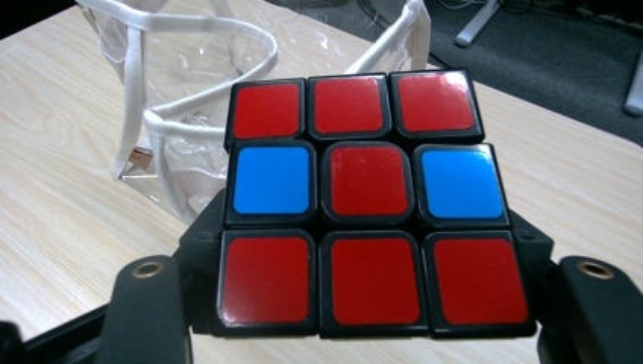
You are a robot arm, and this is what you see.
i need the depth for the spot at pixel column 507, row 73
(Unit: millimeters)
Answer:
Looks like 1458 mm.
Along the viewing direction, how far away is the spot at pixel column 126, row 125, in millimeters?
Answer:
Maybe 232 mm.
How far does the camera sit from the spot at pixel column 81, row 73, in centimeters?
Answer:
Depth: 42.5 cm.
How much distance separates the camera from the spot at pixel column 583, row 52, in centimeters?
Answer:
The spot at pixel column 583, row 52 sits about 157.1 cm away.
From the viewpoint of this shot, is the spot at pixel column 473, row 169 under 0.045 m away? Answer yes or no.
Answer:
no
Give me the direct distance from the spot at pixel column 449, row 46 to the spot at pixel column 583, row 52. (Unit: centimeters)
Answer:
That's roughly 64.9 cm.
